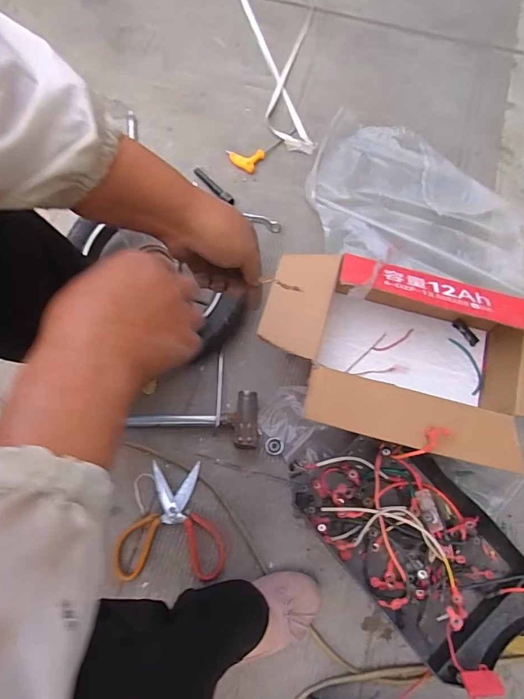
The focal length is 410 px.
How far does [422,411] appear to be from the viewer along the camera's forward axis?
579mm

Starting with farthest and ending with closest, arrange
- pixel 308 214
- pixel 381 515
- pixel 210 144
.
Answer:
1. pixel 210 144
2. pixel 308 214
3. pixel 381 515

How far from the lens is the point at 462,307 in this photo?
63.3 cm

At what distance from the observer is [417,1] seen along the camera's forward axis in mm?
1262

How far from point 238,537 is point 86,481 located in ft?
1.706

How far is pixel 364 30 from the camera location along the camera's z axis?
3.986 feet

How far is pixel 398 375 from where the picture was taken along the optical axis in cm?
74.8

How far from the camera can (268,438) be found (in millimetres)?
716

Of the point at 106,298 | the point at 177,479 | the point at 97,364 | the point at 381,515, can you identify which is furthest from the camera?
the point at 177,479

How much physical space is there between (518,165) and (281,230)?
0.605m

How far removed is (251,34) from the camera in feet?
4.155

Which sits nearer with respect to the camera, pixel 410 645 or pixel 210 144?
pixel 410 645

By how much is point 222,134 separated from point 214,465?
2.664ft

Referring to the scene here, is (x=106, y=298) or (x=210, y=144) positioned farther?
(x=210, y=144)

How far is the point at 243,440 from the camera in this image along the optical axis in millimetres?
679

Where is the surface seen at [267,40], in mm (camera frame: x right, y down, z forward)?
(18, -839, 1224)

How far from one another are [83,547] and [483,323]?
83.3 centimetres

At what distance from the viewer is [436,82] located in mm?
1130

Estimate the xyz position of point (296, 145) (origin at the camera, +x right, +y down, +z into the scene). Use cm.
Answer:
(8.2, -47.0, 101.2)

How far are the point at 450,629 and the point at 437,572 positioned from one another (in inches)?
3.17

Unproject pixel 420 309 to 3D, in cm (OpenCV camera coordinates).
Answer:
(31.6, -7.5, 81.5)

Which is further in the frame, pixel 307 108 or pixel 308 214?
pixel 307 108

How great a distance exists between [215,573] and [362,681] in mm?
274
